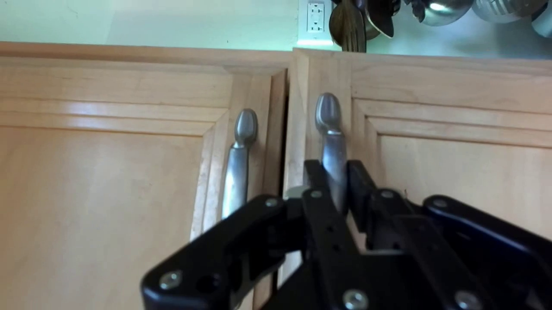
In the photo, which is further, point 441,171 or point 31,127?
point 31,127

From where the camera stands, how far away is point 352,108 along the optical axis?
20.9 cm

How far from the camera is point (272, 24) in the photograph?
2.081 feet

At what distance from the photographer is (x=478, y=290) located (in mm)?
71

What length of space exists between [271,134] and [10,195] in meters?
0.188

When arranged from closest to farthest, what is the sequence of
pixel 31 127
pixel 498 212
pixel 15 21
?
1. pixel 498 212
2. pixel 31 127
3. pixel 15 21

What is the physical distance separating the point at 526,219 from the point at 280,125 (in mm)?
166

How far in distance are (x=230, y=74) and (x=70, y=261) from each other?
167 millimetres

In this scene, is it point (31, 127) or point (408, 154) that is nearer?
point (408, 154)

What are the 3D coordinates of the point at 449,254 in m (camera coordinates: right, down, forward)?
(0.047, 0.027, 0.087)

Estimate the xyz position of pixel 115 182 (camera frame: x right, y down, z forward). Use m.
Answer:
(-0.115, 0.019, 0.223)

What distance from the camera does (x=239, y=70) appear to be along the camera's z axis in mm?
236

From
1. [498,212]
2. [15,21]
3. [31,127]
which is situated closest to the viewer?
[498,212]

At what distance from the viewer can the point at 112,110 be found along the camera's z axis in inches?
9.14

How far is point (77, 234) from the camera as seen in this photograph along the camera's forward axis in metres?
0.214

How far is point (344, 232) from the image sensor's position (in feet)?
0.314

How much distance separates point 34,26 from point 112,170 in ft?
1.303

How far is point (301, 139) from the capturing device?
19.8cm

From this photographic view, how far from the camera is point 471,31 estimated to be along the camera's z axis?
0.612 meters

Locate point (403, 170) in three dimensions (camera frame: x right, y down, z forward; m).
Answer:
(0.082, 0.010, 0.206)

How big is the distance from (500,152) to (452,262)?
163 mm

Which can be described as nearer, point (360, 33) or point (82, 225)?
point (82, 225)

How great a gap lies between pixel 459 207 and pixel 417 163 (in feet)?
0.309
